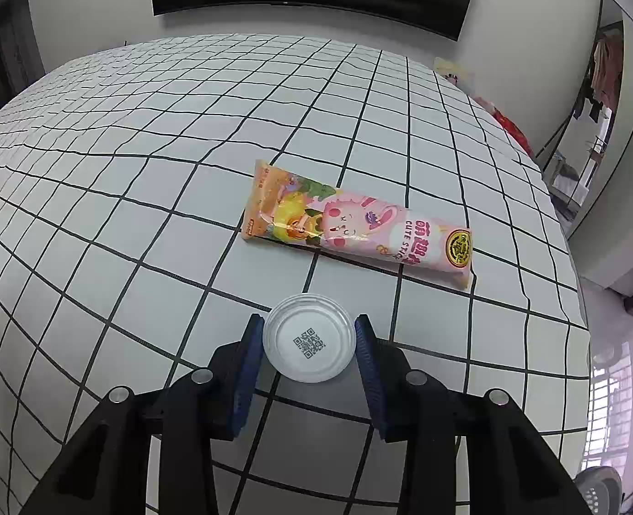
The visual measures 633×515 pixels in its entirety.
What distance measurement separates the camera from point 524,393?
11.5cm

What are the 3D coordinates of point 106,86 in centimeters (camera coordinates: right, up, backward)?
(-30.5, 25.2, -26.8)

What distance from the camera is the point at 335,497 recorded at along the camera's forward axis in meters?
0.09

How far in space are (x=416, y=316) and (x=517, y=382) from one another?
77mm

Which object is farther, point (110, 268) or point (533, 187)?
point (533, 187)

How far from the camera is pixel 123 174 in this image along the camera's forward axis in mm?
169

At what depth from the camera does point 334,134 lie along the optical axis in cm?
21.1

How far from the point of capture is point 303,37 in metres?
0.39

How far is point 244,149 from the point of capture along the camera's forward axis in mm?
189

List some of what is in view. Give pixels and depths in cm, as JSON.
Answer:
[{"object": "small white round cup", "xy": [307, 343], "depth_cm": 11.8}, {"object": "checked sheet", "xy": [124, 222], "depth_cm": 14.8}]

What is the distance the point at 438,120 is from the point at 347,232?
0.705 feet

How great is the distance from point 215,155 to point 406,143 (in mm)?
154

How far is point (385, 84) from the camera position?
28.6 cm

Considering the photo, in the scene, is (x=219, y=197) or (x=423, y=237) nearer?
(x=423, y=237)

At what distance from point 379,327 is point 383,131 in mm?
173

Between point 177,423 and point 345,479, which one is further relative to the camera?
point 345,479

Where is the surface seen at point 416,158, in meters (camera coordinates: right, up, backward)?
(0.081, 0.079, -0.207)

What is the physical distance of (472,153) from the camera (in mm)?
227
